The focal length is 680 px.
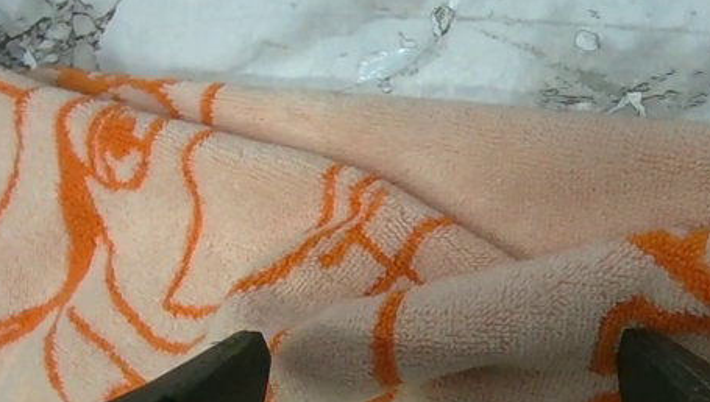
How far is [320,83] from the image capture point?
213mm

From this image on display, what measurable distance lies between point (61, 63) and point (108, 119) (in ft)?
0.251

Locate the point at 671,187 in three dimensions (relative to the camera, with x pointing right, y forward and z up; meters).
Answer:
(0.069, 0.140, 0.003)

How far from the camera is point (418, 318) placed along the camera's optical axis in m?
0.148

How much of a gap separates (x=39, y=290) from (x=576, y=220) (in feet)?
0.642

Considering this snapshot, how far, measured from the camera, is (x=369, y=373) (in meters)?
0.156

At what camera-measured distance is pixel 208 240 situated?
218mm

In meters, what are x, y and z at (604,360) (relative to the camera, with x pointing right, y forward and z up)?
(0.053, 0.136, -0.034)

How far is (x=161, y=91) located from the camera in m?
0.234

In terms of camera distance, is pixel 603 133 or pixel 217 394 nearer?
pixel 217 394

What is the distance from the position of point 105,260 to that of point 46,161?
0.036 meters

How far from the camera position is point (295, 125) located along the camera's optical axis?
0.201 meters

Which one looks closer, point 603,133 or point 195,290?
point 603,133

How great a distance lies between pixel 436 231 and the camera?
167 mm

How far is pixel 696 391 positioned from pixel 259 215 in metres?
0.135

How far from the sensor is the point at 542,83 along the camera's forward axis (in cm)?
17.2

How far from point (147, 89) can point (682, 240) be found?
178mm

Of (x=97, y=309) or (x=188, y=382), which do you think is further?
(x=97, y=309)

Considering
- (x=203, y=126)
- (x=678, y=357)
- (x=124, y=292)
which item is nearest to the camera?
(x=678, y=357)

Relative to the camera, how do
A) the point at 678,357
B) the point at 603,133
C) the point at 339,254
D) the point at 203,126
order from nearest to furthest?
the point at 678,357
the point at 603,133
the point at 339,254
the point at 203,126

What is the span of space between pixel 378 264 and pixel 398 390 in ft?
0.106

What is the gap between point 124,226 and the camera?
0.785 ft

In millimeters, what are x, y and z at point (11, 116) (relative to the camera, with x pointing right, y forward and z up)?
(-109, 243, 26)
